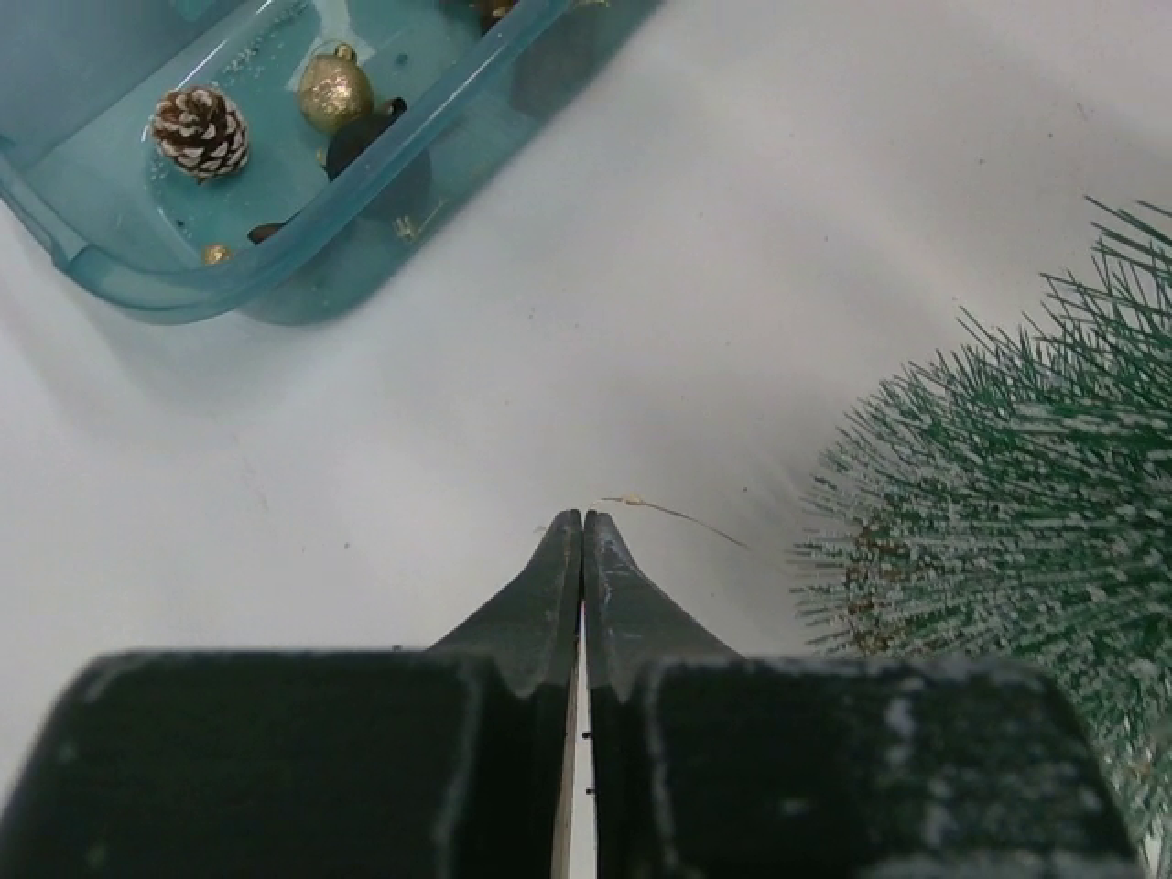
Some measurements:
The direction the gold ball ornament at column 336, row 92 must move sideways to be horizontally centred in the image is right.
Measured along the camera's axes, the move that sends the gold ball ornament at column 336, row 92 to where the pine cone at column 196, row 127 is comes to 6.8 cm to the left, 1.8 cm down and 0.3 cm back.
